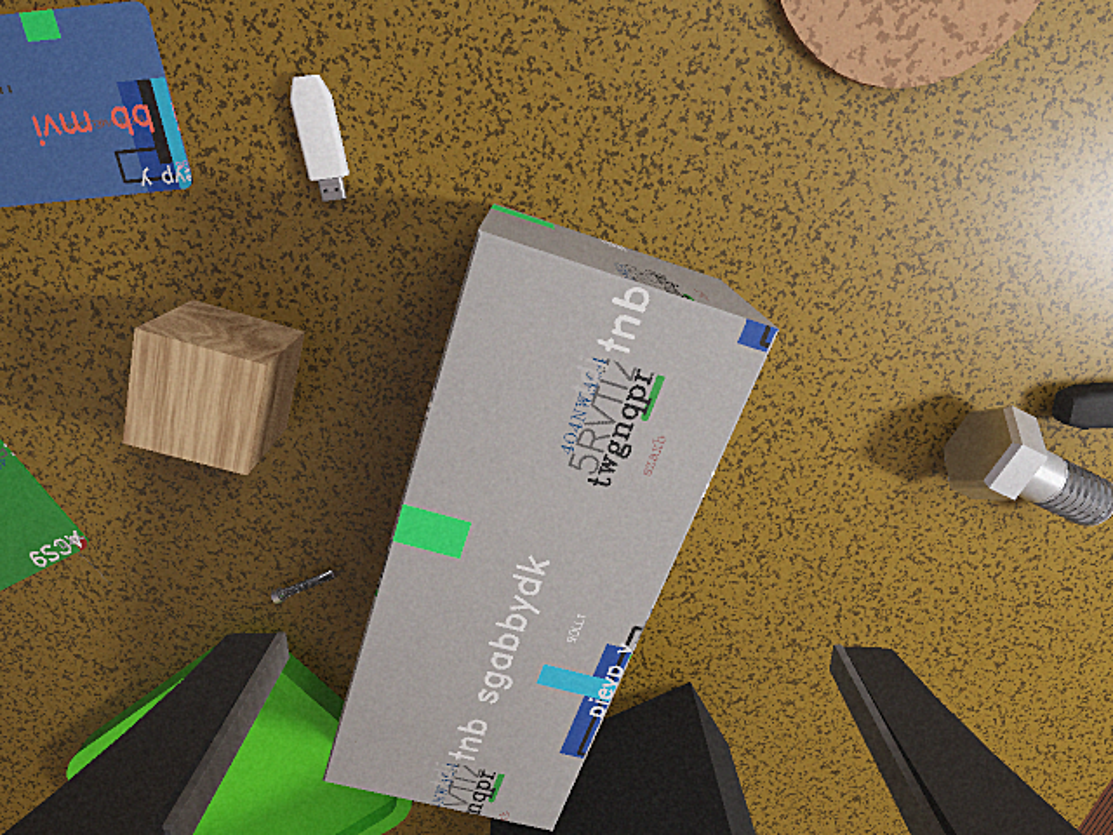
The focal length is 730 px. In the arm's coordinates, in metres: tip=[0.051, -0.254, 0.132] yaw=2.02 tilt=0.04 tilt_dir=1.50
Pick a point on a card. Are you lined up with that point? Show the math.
Card: pixel (86, 106)
Going straight down, the gripper lands at: (550, 416)
Error right in the image: about -0.145 m
Error up in the image: about 0.077 m
Image right, in the arm's axes = (cos(yaw), sin(yaw)) = (cos(2.02), sin(2.02)) = (-0.434, 0.901)
Image up, in the arm's axes = (-sin(yaw), cos(yaw)) = (-0.901, -0.434)
Move = error right * image right + error up * image up = -0.145 * (-0.434, 0.901) + 0.077 * (-0.901, -0.434) = (-0.006, -0.164) m
Target = tip + move = (0.051, -0.254) + (-0.006, -0.164) = (0.045, -0.418) m
Length of the move = sqrt((-0.006)^2 + (-0.164)^2) = 0.164 m
Lined up (within 0.02 m)? 0.164 >= 0.02, so no
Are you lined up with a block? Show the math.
Block: pixel (211, 385)
Going straight down, the gripper lands at: (550, 416)
Error right in the image: about -0.103 m
Error up in the image: about -0.002 m
Image right, in the arm's axes = (cos(yaw), sin(yaw)) = (cos(2.02), sin(2.02)) = (-0.434, 0.901)
Image up, in the arm's axes = (-sin(yaw), cos(yaw)) = (-0.901, -0.434)
Move = error right * image right + error up * image up = -0.103 * (-0.434, 0.901) + (-0.002) * (-0.901, -0.434) = (0.047, -0.092) m
Target = tip + move = (0.051, -0.254) + (0.047, -0.092) = (0.098, -0.346) m
Length of the move = sqrt(0.047^2 + (-0.092)^2) = 0.103 m
Lined up (within 0.02 m)? 0.103 >= 0.02, so no
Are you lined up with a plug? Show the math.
Plug: pixel (319, 136)
Going straight down, the gripper lands at: (550, 416)
Error right in the image: about -0.072 m
Error up in the image: about 0.069 m
Image right, in the arm's axes = (cos(yaw), sin(yaw)) = (cos(2.02), sin(2.02)) = (-0.434, 0.901)
Image up, in the arm's axes = (-sin(yaw), cos(yaw)) = (-0.901, -0.434)
Move = error right * image right + error up * image up = -0.072 * (-0.434, 0.901) + 0.069 * (-0.901, -0.434) = (-0.031, -0.095) m
Target = tip + move = (0.051, -0.254) + (-0.031, -0.095) = (0.020, -0.349) m
Length of the move = sqrt((-0.031)^2 + (-0.095)^2) = 0.100 m
Lined up (within 0.02 m)? 0.100 >= 0.02, so no
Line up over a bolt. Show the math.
Bolt: pixel (301, 585)
Going straight down, the gripper lands at: (550, 416)
Error right in the image: about -0.097 m
Error up in the image: about -0.098 m
Image right, in the arm's axes = (cos(yaw), sin(yaw)) = (cos(2.02), sin(2.02)) = (-0.434, 0.901)
Image up, in the arm's axes = (-sin(yaw), cos(yaw)) = (-0.901, -0.434)
Move = error right * image right + error up * image up = -0.097 * (-0.434, 0.901) + (-0.098) * (-0.901, -0.434) = (0.130, -0.045) m
Target = tip + move = (0.051, -0.254) + (0.130, -0.045) = (0.181, -0.299) m
Length of the move = sqrt(0.130^2 + (-0.045)^2) = 0.138 m
Lined up already (within 0.02 m)? 0.138 >= 0.02, so no
